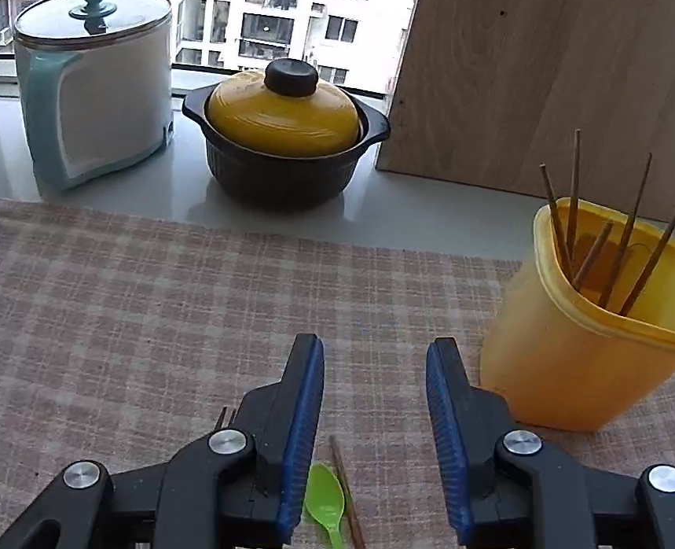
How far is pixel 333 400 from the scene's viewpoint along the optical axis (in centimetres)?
33.6

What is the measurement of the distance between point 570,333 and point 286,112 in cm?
29.2

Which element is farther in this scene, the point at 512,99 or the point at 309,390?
the point at 512,99

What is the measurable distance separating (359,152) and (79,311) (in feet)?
0.909

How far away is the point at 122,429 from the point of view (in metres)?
0.288

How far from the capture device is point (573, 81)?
0.466 meters

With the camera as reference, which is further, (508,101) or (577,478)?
(508,101)

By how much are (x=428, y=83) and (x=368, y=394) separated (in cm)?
32.2

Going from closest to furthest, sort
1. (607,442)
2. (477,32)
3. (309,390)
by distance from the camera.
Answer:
1. (309,390)
2. (607,442)
3. (477,32)

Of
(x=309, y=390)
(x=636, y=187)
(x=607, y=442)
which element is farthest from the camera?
(x=636, y=187)

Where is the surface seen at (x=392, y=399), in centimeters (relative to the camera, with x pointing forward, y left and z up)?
(34.3, -3.9, -9.2)

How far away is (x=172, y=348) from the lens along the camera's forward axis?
338mm

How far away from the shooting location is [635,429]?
349mm

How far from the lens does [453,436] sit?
0.083m

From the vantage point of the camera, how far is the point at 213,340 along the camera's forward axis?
0.350m

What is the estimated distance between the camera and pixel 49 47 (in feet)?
1.079

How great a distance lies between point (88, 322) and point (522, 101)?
1.578ft

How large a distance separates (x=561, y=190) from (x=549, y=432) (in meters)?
0.343

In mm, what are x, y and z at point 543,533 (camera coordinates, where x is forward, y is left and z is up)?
(57, -28, -38)

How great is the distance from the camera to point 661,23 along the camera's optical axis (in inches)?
16.18

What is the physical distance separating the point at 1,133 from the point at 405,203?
1.604 ft

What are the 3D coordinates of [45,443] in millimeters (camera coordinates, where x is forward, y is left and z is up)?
(265, 194, -115)

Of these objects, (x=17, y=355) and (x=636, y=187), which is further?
(x=636, y=187)
